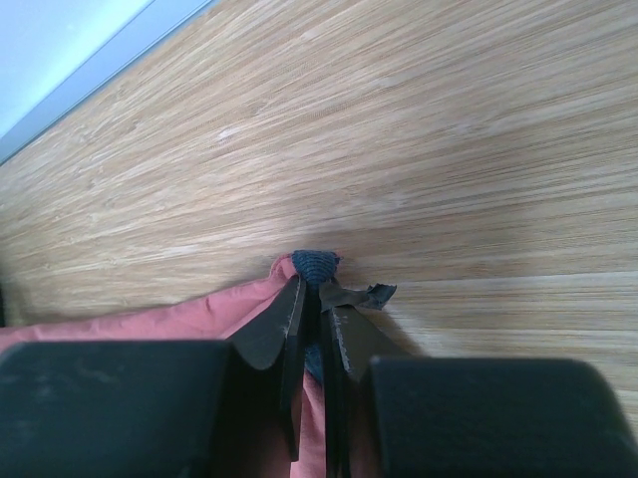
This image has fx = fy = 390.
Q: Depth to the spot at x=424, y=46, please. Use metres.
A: It's 0.13 metres away.
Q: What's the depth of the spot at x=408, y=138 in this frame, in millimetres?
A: Roughly 135 millimetres.
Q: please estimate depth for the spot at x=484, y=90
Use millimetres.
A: Close to 119 millimetres.
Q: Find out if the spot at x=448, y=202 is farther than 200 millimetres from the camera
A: No.
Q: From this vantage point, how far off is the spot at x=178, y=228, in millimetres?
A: It's 220 millimetres away.
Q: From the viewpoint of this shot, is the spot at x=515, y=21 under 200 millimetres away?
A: Yes.
